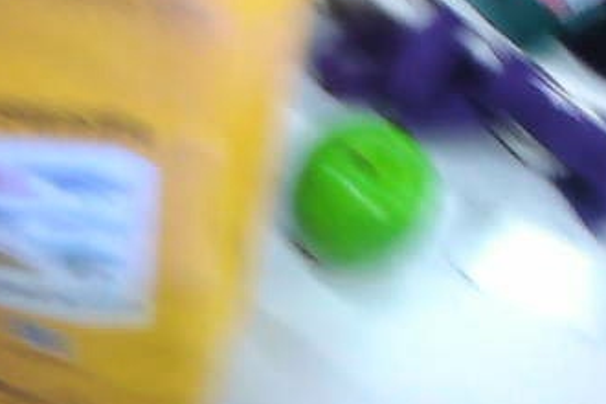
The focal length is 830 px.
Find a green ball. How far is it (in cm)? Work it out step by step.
Pixel: (366, 184)
Edges: (306, 247), (414, 140)
Span in pixels = sqrt((414 - 306)^2 + (247 - 140)^2) = 152 px
Real span ≈ 8.2 cm
Distance from the camera = focal length * real span / span in pixels = 830 * 8.2 / 152 = 44.8 cm
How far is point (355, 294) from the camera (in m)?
0.455
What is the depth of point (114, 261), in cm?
26.8
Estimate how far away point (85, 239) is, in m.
0.259
